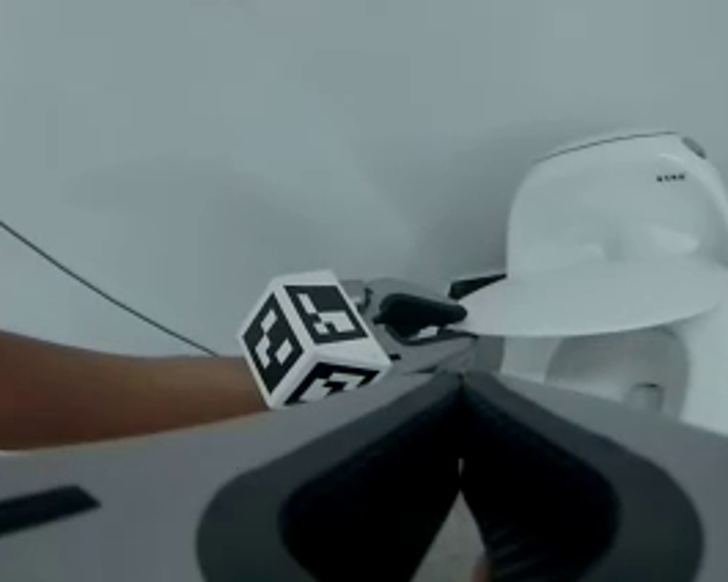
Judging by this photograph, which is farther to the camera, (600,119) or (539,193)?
(600,119)

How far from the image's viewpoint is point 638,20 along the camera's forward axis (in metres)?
0.542

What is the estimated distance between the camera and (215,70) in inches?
31.69

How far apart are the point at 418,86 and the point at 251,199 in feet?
1.485

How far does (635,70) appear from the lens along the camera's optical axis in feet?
2.032

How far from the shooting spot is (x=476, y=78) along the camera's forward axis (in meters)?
0.789

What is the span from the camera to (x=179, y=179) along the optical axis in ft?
2.502

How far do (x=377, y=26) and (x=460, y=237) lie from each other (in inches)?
26.05

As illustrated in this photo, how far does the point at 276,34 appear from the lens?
0.901 metres

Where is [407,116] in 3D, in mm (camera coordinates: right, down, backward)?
(98, -421, -946)

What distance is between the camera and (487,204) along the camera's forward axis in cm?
107.1

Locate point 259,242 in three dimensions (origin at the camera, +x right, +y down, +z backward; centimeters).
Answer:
(-22.1, -9.6, -89.0)

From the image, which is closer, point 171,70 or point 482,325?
point 482,325

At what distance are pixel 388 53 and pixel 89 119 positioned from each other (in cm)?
61.6

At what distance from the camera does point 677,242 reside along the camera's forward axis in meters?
0.535

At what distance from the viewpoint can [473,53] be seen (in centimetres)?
74.5

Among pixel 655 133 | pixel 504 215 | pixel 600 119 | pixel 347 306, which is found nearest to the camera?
pixel 347 306

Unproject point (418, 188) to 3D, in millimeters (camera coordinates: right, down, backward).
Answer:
(148, -282, -1123)

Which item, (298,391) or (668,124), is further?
(668,124)

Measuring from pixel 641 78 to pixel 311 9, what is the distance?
0.752 metres

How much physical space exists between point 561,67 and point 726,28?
34.4 centimetres

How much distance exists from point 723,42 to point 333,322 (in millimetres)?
851

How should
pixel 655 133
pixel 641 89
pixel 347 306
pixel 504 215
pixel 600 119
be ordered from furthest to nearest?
pixel 504 215, pixel 600 119, pixel 641 89, pixel 655 133, pixel 347 306
